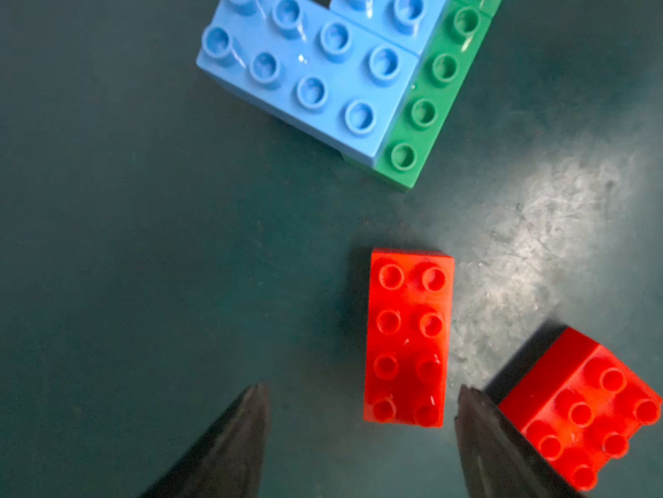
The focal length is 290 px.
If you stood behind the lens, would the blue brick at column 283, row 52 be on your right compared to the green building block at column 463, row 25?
No.
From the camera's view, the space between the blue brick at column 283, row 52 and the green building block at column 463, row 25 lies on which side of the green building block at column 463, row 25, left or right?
Left.
